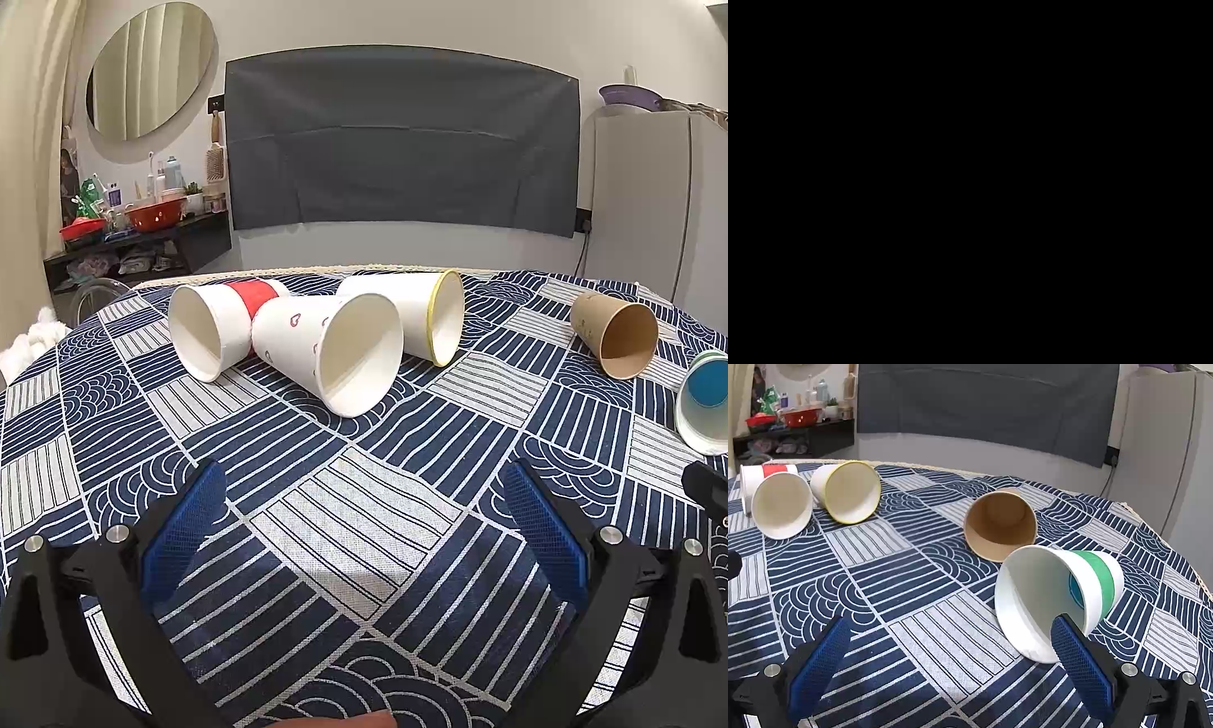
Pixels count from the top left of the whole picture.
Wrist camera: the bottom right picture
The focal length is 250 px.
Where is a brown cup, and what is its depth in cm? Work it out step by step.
Location: (1001, 531)
Edge pixels: (967, 543), (1030, 506)
Size in the image = sqrt((1030 - 967)^2 + (543 - 506)^2) = 73 px
Real size ≈ 7.1 cm
Depth = focal length * real size / size in the image = 250 * 7.1 / 73 = 24.3 cm
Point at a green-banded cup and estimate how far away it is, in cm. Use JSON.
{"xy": [1054, 598], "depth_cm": 17.7}
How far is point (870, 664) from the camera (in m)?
0.14
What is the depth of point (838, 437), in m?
0.98
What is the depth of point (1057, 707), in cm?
11.6
